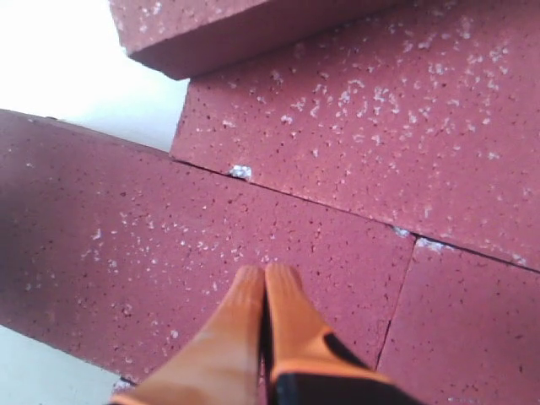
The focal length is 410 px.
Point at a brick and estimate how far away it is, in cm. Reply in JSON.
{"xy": [126, 240], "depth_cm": 21.9}
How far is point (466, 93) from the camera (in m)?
0.185
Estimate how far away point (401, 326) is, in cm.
19.3
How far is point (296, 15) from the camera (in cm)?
17.3
